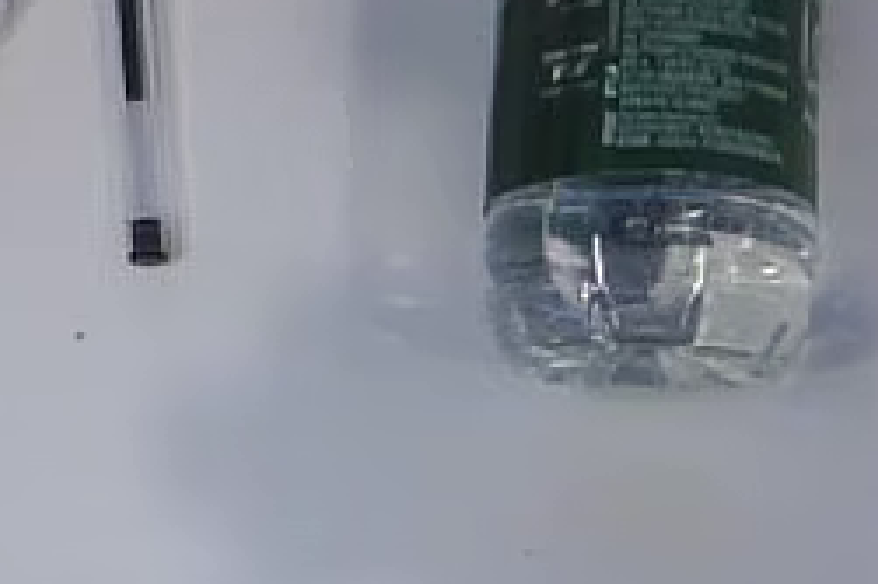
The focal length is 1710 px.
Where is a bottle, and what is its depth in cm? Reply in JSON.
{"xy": [662, 54], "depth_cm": 29.0}
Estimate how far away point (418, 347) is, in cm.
35.6
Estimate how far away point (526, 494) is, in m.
0.347
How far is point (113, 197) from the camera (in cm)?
37.7
